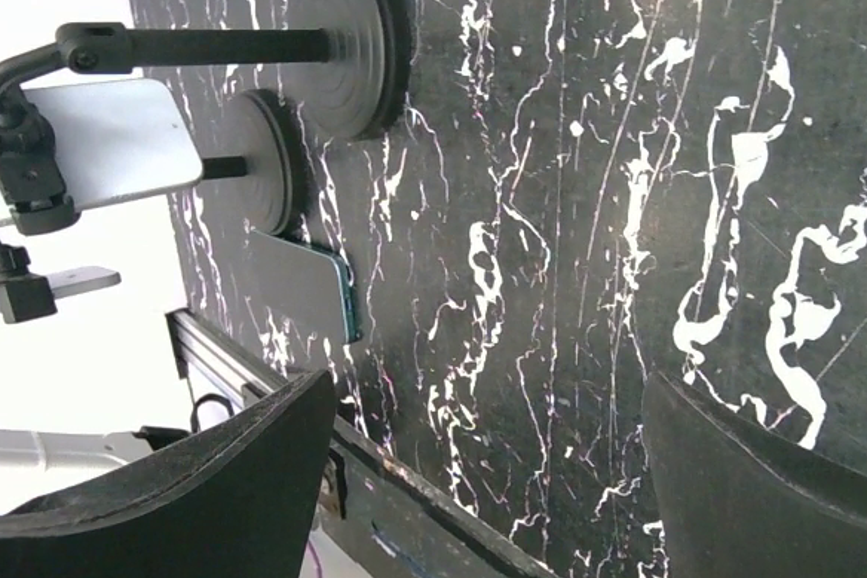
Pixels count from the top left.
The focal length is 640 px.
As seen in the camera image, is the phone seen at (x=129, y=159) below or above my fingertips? above
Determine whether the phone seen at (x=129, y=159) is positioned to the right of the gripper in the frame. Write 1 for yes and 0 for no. 0
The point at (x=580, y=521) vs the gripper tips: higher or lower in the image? lower
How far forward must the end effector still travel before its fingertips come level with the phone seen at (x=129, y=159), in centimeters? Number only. 20.2
